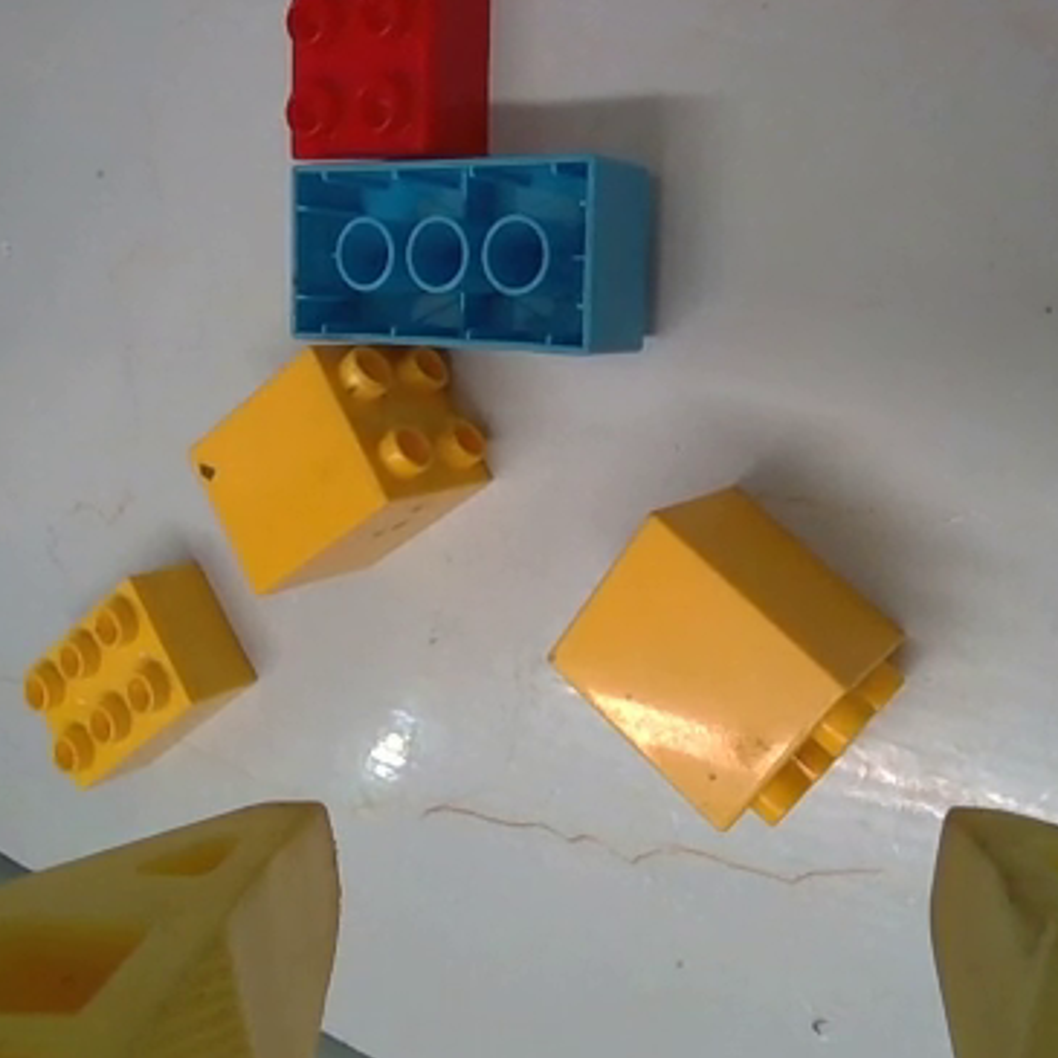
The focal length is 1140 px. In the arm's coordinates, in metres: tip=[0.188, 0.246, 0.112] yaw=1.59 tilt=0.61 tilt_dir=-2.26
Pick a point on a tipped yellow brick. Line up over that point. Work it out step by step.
Tipped yellow brick: at (729, 656)
Going straight down, the gripper lands at: (928, 620)
Gap right in the picture ≈ -0.022 m
Gap up in the picture ≈ -0.002 m
Picture right, in the arm's axes = (cos(yaw), sin(yaw)) = (cos(1.59), sin(1.59)) = (-0.019, 1.000)
Picture up, in the arm's axes = (-sin(yaw), cos(yaw)) = (-1.000, -0.019)
Move = gap right × picture right + gap up × picture up = -0.022 × (-0.019, 1.000) + (-0.002) × (-1.000, -0.019) = (0.002, -0.022) m
Goal = tip + move = (0.188, 0.246) + (0.002, -0.022) = (0.190, 0.224) m
Length of the move = √(0.002² + (-0.022)²) = 0.022 m
Lined up already (within 0.02 m)? 0.022 ≥ 0.02, so no
